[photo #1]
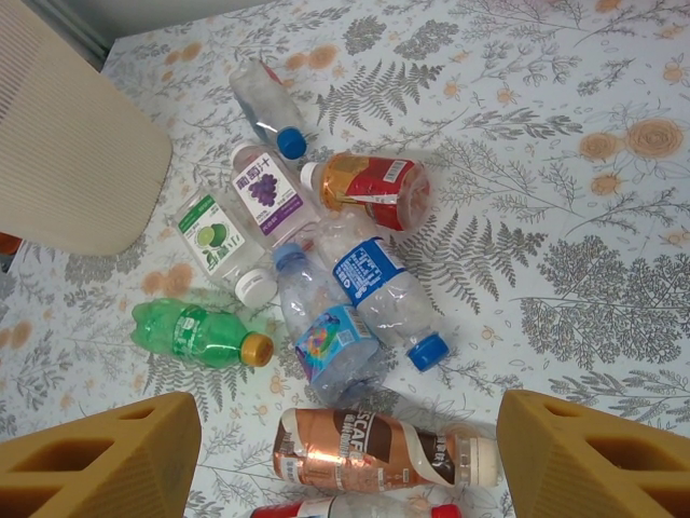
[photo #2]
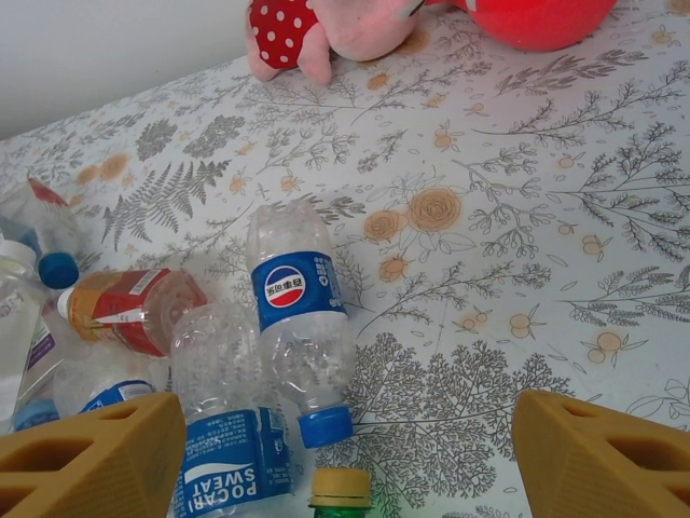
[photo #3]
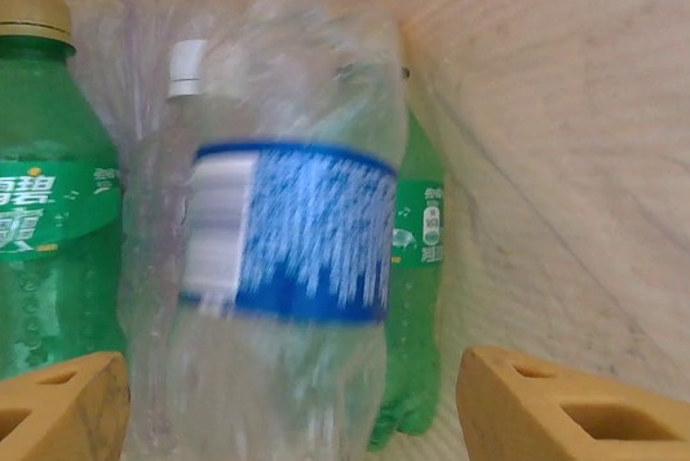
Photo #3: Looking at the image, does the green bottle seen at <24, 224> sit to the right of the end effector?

no

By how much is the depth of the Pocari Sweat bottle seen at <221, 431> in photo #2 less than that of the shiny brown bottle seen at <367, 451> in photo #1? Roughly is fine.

78 mm

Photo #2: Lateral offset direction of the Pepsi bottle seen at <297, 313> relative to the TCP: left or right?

left

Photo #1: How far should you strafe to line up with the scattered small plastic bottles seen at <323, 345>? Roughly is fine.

19 mm left

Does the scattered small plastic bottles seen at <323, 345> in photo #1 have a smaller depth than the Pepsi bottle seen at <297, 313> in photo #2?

no

